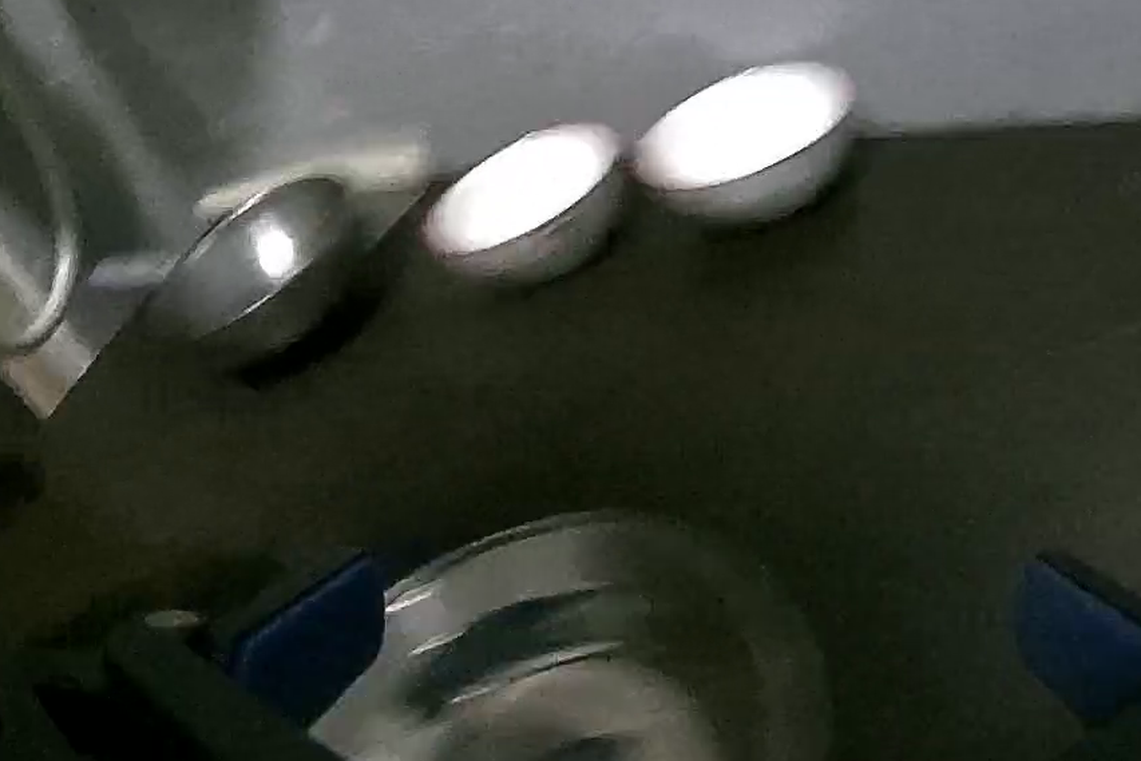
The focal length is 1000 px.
the white bowl located at (757,142) width, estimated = 8.8 cm
the steel bowl located at (579,668) vs the white bowl located at (757,142) farther = the white bowl
line length the steel bowl located at (579,668) to the white bowl located at (757,142) = 22.7 cm
